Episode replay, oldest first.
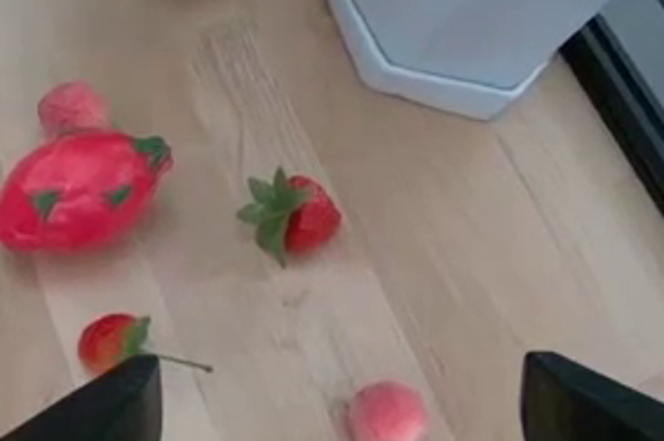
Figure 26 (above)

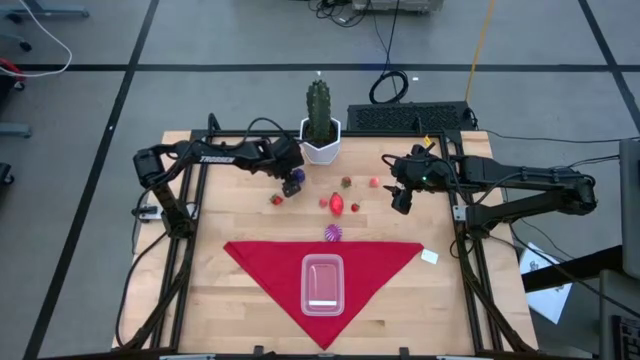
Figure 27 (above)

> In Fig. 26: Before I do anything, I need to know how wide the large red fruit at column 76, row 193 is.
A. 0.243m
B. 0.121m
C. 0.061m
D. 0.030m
C
